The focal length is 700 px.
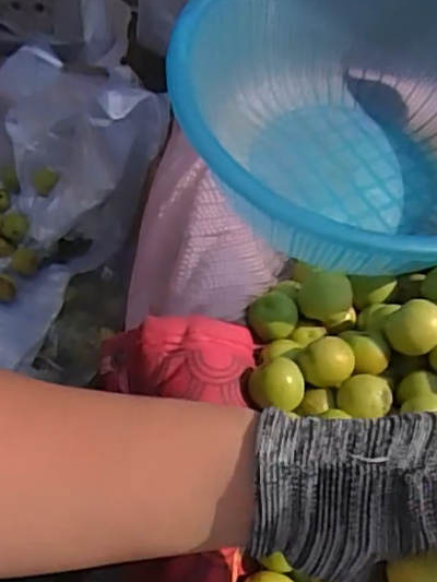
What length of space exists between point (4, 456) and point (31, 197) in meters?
0.718

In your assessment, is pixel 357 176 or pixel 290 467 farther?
pixel 357 176

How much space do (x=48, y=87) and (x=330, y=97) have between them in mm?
450

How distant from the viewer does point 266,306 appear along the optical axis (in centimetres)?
47.9

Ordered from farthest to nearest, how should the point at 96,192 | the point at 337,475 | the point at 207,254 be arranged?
the point at 96,192 > the point at 207,254 > the point at 337,475

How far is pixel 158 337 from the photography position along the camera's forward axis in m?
0.462

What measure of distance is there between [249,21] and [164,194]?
139 millimetres

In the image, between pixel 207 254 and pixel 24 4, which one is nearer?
pixel 207 254

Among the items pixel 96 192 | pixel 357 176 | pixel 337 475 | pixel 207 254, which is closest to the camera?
pixel 337 475

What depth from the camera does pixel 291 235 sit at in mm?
434

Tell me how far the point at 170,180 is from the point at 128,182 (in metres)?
0.291

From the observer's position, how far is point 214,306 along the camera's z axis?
0.483 m

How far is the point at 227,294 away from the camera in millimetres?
488

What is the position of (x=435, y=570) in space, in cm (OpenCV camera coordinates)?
(7.6, 9.8, 24.1)

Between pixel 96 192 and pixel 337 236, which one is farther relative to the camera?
pixel 96 192

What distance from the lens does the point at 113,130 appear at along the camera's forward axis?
82.0 cm

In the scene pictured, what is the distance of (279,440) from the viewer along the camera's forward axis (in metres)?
0.249

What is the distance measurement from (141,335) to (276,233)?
0.110m

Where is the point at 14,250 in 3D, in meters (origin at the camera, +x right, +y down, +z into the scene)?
(-0.261, -0.050, 0.896)

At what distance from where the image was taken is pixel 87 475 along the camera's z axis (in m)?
0.252

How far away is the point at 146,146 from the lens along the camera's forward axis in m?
0.830

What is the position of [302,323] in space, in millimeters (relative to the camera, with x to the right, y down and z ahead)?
(57, 24, 490)

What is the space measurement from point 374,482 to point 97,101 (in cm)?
67.9
